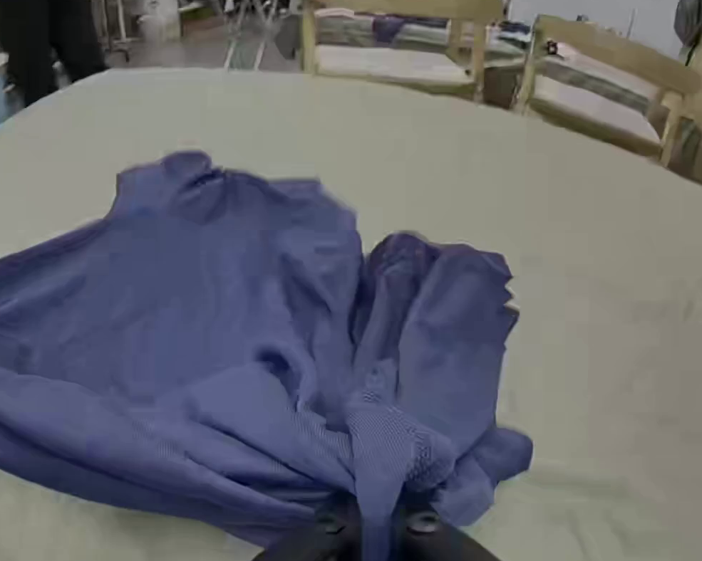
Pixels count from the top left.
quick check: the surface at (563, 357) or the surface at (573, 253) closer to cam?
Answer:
The surface at (563, 357)
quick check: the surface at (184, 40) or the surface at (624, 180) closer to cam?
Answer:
The surface at (624, 180)
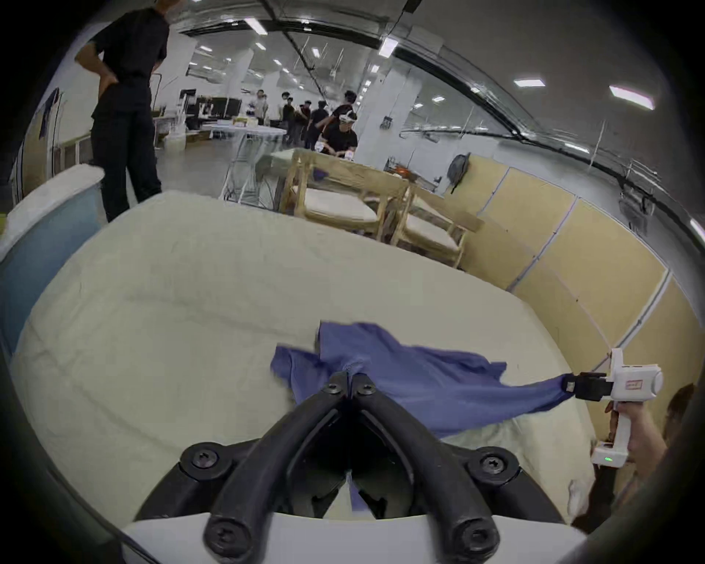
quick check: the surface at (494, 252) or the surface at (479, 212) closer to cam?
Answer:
The surface at (494, 252)
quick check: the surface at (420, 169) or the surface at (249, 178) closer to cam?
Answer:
The surface at (249, 178)
